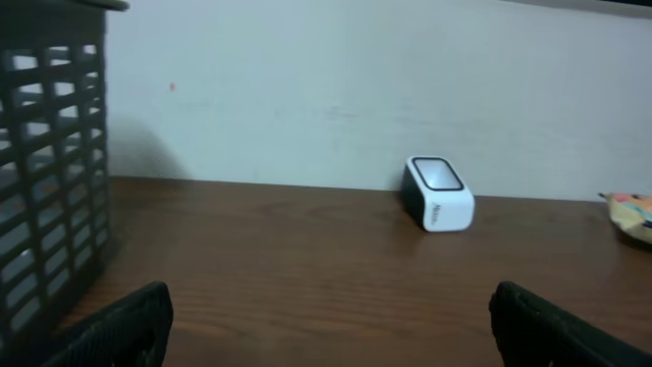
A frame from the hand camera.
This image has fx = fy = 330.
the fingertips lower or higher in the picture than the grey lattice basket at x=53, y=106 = lower
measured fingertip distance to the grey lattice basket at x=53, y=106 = 27.4 centimeters
